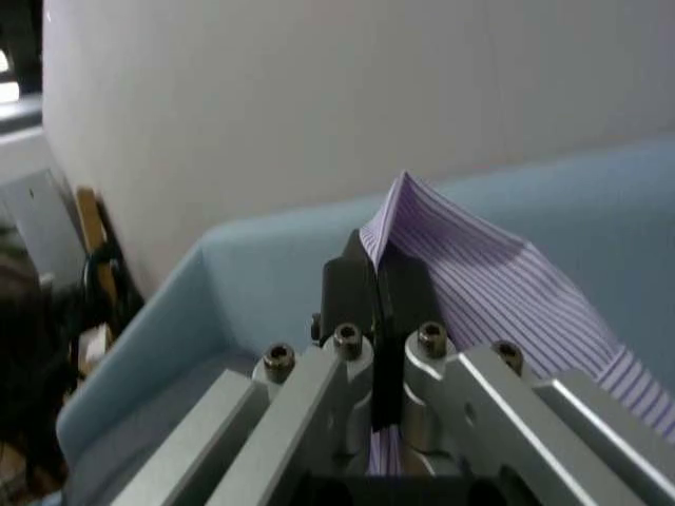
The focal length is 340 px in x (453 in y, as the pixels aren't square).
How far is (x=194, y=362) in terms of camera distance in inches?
52.23

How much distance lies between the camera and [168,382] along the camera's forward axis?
1.268 m

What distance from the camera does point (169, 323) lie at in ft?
4.198

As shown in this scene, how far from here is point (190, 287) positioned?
52.35 inches

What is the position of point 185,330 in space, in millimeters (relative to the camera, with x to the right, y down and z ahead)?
(-575, 218, 1311)

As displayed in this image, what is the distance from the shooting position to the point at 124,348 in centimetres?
119.7

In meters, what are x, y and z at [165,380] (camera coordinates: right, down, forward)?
(-0.629, 0.348, 1.262)

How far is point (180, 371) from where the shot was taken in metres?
1.297

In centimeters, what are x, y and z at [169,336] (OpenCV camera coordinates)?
(-62.0, 23.1, 127.8)

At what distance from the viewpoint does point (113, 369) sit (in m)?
1.172

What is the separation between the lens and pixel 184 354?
1.305 meters

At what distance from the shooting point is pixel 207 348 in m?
1.356
